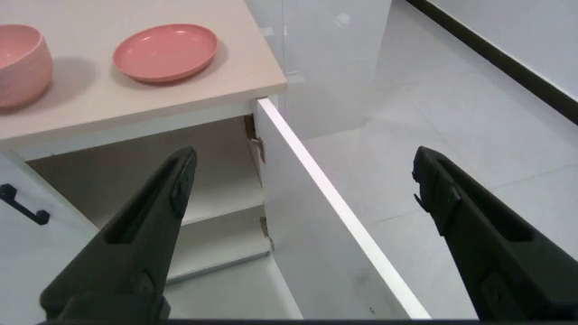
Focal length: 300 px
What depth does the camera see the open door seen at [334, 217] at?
13.7 inches
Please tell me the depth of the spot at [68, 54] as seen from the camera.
20.4 inches
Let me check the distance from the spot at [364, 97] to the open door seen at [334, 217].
44.3 inches
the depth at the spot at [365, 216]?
46.0 inches
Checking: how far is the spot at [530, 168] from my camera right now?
50.7 inches
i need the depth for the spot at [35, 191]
19.0 inches
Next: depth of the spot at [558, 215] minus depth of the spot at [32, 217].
25.7 inches
